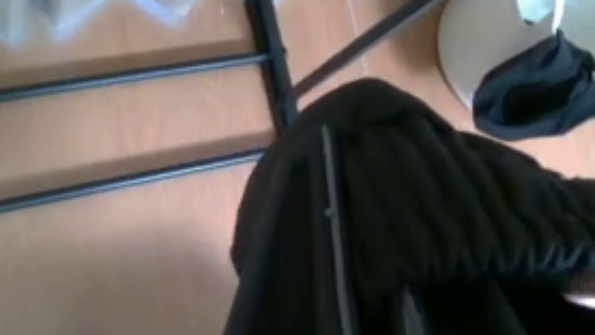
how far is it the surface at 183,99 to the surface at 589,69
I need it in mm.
That's roughly 649 mm.
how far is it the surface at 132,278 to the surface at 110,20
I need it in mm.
That's roughly 428 mm.
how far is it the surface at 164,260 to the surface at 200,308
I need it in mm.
That's roughly 97 mm.
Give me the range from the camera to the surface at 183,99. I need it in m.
Estimated at 1.188 m.
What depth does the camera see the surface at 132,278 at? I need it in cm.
Its depth is about 110.4 cm.
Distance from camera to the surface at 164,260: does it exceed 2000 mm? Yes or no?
no
